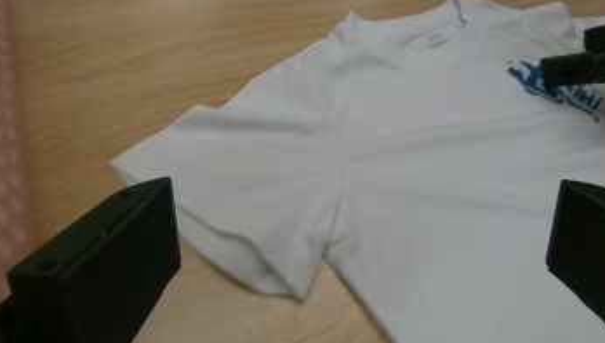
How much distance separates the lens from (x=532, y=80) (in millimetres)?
307

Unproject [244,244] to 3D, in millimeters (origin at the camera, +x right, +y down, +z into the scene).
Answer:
(-30, 38, 198)

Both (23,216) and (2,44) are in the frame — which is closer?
(23,216)

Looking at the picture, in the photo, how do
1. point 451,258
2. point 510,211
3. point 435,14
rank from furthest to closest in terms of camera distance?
point 435,14, point 510,211, point 451,258

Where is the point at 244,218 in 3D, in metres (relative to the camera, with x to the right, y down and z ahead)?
(-0.031, 0.025, 0.207)

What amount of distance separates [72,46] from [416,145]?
247mm

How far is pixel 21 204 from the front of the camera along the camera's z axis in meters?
0.18

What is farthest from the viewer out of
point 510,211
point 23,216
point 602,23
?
point 602,23

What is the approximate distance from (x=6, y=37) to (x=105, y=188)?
0.13 metres

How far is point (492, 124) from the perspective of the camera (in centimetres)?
27.1

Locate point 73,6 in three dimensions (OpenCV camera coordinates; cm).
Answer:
(-17.4, -12.6, 29.7)

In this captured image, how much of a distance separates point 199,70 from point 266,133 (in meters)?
0.07

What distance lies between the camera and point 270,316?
17.9 cm

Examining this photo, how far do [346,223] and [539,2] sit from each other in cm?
36.5

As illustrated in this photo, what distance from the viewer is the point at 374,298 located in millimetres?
188

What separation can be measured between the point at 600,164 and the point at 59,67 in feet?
1.26

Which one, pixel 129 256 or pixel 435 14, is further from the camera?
pixel 435 14

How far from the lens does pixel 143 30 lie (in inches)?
11.38

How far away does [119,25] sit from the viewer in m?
0.29

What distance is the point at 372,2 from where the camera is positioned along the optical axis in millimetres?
349

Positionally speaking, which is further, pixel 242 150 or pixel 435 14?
pixel 435 14

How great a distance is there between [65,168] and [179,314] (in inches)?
4.19

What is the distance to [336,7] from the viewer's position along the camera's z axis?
336 mm
